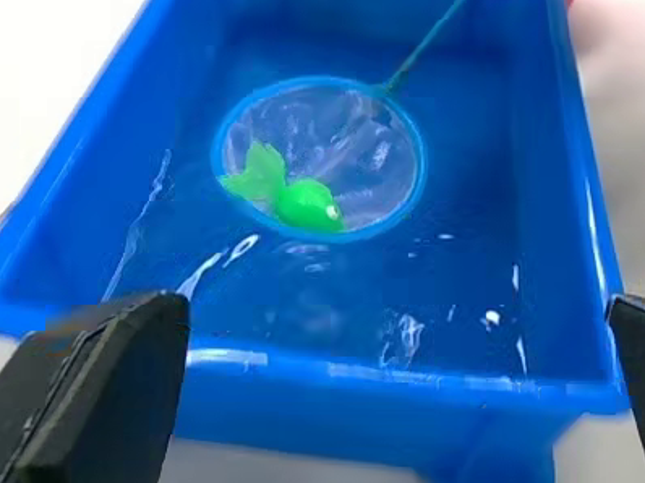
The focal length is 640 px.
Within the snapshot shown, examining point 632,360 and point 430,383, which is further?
point 430,383

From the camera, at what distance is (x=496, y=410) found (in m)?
0.175

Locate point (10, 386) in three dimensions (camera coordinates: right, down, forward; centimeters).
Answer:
(-3.2, 1.5, 6.7)

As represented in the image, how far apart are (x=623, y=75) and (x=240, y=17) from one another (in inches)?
9.44

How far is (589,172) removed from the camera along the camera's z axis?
0.733 ft

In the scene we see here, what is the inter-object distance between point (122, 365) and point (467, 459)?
0.175 m

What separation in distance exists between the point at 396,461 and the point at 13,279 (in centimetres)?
14.0

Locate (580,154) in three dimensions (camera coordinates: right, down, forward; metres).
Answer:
(0.095, -0.032, 0.229)

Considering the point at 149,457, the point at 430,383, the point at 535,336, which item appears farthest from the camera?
the point at 535,336

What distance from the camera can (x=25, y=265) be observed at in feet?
0.666

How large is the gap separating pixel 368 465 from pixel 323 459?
1.7cm

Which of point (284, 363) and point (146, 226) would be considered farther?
point (146, 226)

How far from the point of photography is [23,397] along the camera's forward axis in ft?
0.213

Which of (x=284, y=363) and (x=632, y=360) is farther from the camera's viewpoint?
(x=284, y=363)

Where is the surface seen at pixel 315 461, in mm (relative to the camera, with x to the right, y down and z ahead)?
(-3, 81, 232)

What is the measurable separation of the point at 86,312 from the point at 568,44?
0.251 m

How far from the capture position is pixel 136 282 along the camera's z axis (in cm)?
26.1

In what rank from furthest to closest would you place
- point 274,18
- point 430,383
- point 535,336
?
1. point 274,18
2. point 535,336
3. point 430,383

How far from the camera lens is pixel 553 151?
251 mm

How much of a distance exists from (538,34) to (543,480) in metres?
0.204

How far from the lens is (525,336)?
0.818 feet

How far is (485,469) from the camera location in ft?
0.735

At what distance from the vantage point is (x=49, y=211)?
0.212 meters
